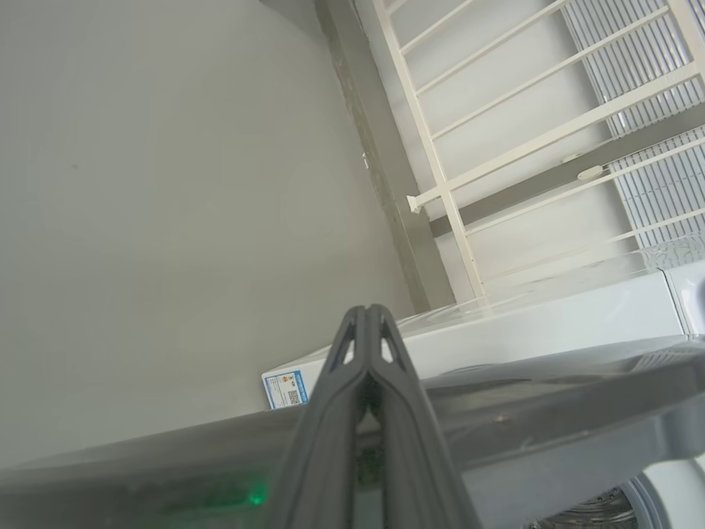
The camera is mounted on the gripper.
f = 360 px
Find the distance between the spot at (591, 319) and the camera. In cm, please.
~41.1 cm.

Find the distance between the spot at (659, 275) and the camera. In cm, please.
~39.0 cm.

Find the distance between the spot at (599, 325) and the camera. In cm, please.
~40.7 cm.

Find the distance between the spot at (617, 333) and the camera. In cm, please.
~40.0 cm.

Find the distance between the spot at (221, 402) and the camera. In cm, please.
~68.7 cm.

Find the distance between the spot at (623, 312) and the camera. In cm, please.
~40.0 cm.

